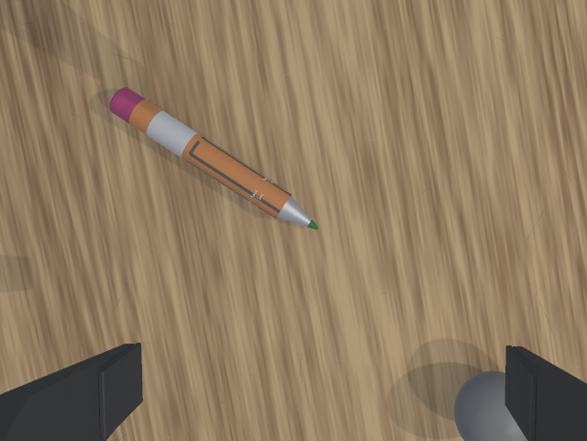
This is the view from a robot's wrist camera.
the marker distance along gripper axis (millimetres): 163
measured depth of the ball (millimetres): 291
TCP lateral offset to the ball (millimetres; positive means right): 75
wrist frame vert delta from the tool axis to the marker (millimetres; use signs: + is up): 62
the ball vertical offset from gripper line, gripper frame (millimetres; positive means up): -69
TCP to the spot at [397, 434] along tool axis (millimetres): 180
